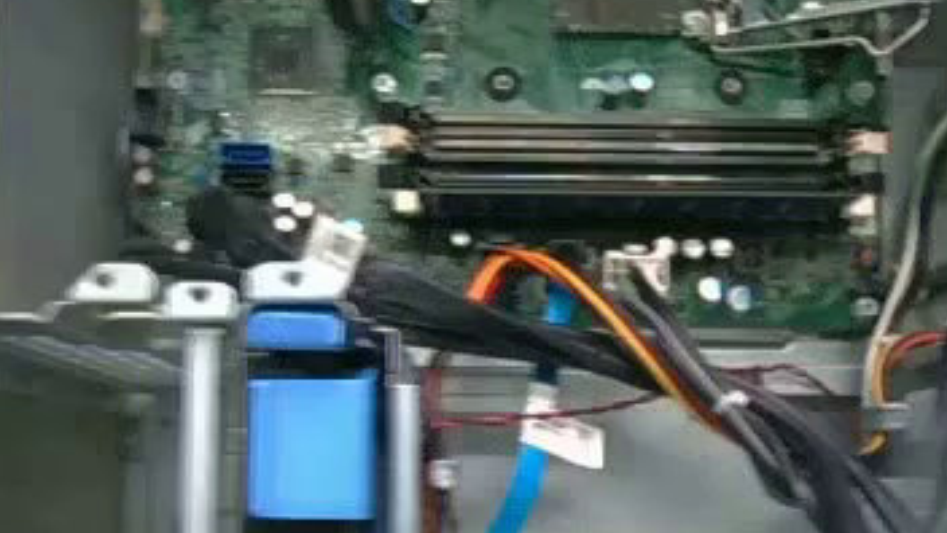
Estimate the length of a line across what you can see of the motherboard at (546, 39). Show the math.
Real size ≈ 24.8 cm
Edges: (142, 24), (892, 53)
Size in the image = √((892 − 142)² + (53 − 24)²) = 751 px
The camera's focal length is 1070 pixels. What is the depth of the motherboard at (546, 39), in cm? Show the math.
Depth = focal length × real size ÷ size in the image = 1070 × 24.8 ÷ 751 = 35.3 cm
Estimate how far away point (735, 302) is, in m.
0.349
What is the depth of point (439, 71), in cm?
35.3
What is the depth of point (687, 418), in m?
0.368
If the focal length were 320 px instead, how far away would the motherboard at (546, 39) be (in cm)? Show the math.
Depth = focal length × real size ÷ size in the image = 320 × 24.8 ÷ 751 = 10.6 cm
